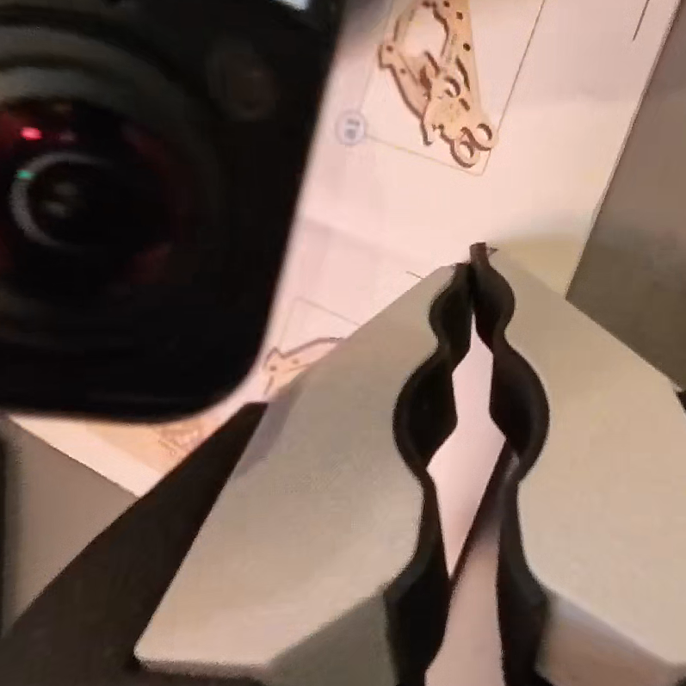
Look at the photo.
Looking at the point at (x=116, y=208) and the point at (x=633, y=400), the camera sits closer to the point at (x=116, y=208).
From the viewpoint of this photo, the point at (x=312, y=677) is 6.7 cm away.
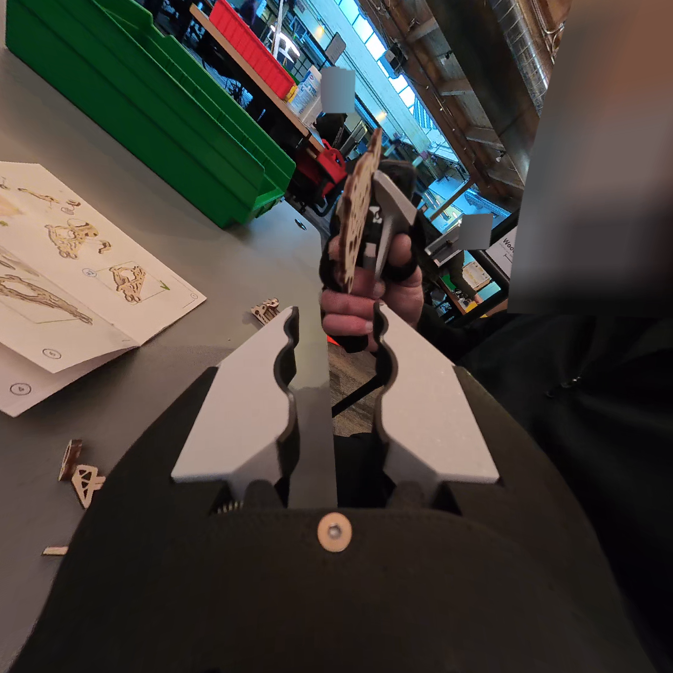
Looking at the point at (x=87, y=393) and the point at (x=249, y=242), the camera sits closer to the point at (x=87, y=393).
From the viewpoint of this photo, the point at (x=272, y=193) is 48.0 cm away.
